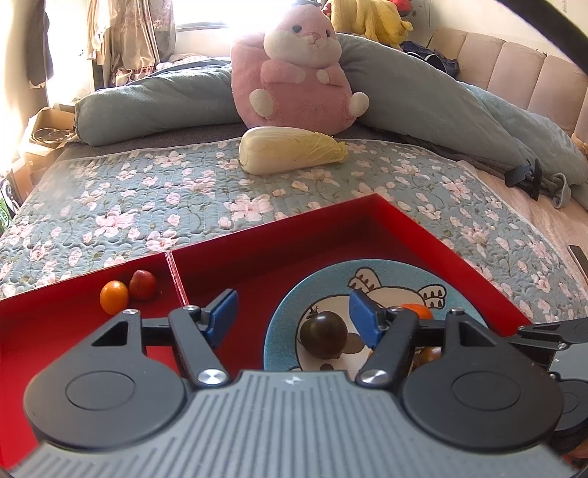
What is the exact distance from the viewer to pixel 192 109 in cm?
60.3

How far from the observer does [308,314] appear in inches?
9.09

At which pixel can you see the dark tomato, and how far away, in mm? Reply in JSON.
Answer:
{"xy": [323, 333], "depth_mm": 194}

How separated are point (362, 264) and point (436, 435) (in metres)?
0.225

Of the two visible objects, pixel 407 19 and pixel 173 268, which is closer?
pixel 173 268

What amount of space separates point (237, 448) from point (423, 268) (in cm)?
27.5

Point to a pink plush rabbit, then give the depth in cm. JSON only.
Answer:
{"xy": [298, 77], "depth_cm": 53.3}

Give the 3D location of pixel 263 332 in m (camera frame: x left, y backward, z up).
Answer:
(0.027, -0.224, -0.086)

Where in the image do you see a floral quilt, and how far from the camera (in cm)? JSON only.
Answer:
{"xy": [147, 206], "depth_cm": 36.7}

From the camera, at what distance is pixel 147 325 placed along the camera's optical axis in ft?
0.284

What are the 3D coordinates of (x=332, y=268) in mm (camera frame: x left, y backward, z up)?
(-35, -251, -34)

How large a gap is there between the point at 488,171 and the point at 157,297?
808 mm

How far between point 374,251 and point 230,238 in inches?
6.55

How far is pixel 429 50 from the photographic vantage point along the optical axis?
4.543ft

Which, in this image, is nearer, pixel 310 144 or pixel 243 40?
pixel 310 144

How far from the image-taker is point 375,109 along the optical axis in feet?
2.272

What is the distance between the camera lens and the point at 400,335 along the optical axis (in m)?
0.080

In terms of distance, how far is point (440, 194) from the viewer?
45.3 centimetres

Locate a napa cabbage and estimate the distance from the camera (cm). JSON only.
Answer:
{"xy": [291, 154], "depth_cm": 45.0}

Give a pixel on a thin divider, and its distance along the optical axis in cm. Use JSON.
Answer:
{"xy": [176, 279], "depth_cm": 18.7}

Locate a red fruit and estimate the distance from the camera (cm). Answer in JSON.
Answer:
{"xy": [142, 285], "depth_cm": 22.7}

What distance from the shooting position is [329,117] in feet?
1.922

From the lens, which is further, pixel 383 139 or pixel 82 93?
pixel 82 93
